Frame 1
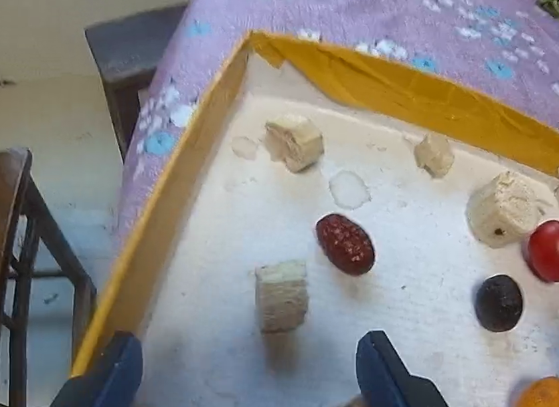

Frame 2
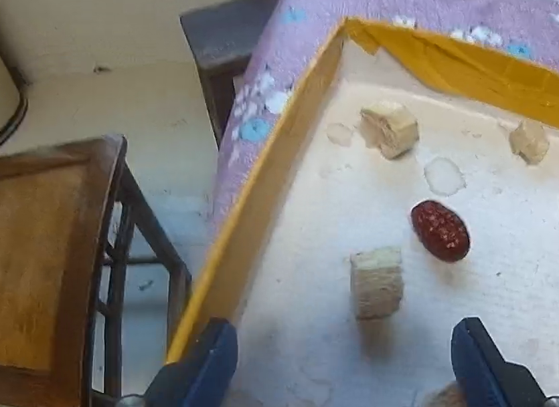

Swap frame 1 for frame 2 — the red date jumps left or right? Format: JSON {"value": "right"}
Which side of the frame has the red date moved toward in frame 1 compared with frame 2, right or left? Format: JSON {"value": "left"}
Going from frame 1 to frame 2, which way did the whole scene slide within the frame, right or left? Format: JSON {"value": "right"}
